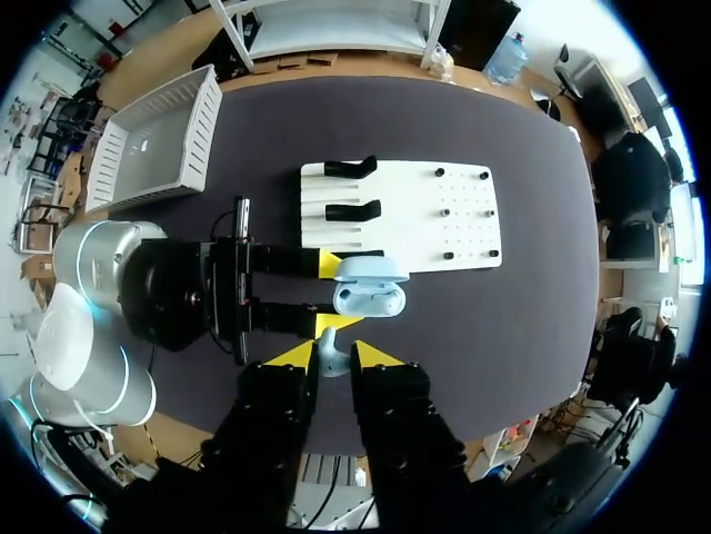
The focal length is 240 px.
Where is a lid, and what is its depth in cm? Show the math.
Position in the image: (376, 269)
Edge pixels: (337, 269), (401, 269)
Size in pixels = 401 - 337 = 64 px
Physical size ≈ 4.0 cm
Depth = focal length · physical size / size in pixels = 240 · 4.0 / 64 = 15.0 cm
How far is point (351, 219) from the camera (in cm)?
29.4
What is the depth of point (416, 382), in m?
0.072
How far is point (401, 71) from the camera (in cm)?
106.8
